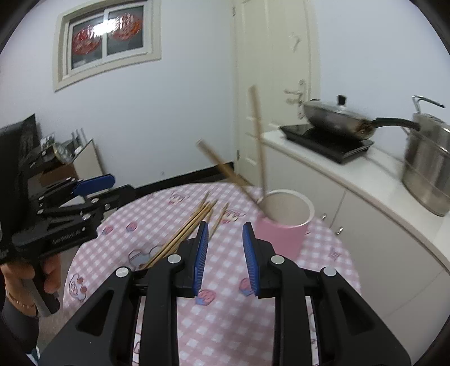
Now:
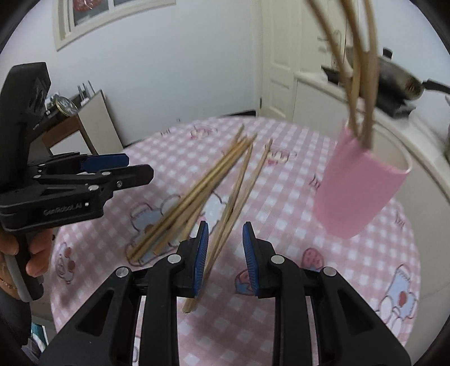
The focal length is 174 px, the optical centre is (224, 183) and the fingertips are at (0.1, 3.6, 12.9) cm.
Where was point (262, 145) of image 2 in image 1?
[220, 208]
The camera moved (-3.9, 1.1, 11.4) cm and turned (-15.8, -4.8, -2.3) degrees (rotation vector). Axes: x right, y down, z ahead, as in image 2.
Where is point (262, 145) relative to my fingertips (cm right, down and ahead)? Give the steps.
In image 1: (220, 208)
Lens distortion: too large to triangulate
Depth by eye ≈ 28.4 cm
Right of the camera ≈ 6.5 cm
Down from the camera ≈ -6.5 cm
Offset = (right, down, depth) − fingertips = (6.5, -6.5, 28.4) − (0.1, 3.6, 12.9) = (6.4, -10.1, 15.5) cm
Between the fingers? no
